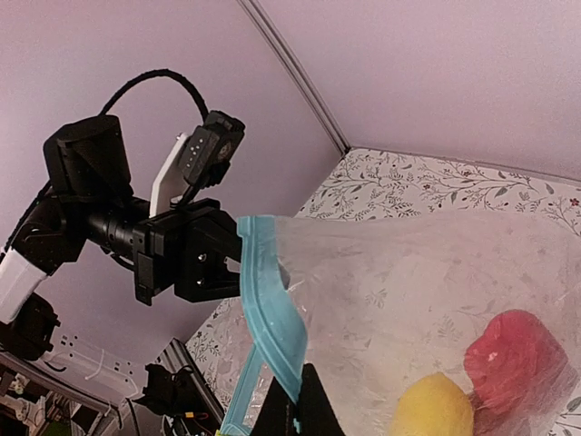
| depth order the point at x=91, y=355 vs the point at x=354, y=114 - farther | the point at x=354, y=114 |
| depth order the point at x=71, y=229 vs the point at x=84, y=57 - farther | the point at x=84, y=57 |
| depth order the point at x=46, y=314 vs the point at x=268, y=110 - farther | the point at x=268, y=110 |
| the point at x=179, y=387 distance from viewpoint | 55 cm |
